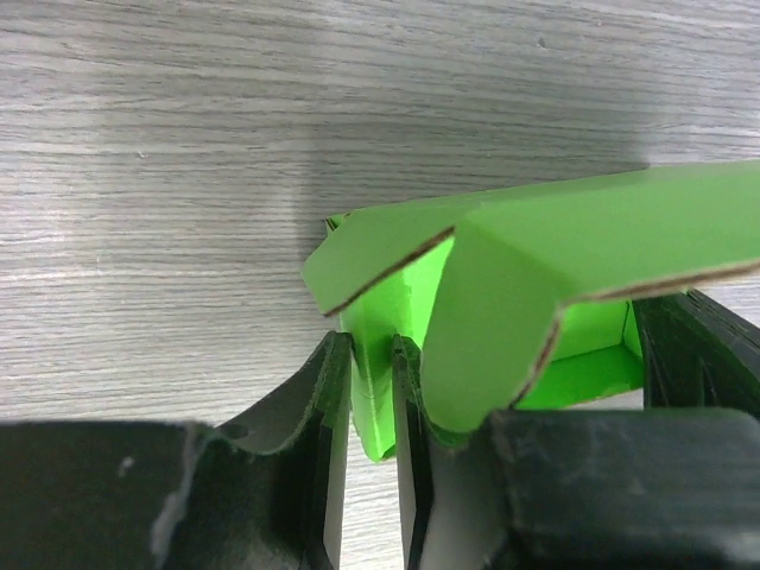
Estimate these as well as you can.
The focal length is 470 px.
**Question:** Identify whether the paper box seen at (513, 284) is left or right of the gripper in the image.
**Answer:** right

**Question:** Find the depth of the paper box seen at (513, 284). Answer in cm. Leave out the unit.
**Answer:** 6.9

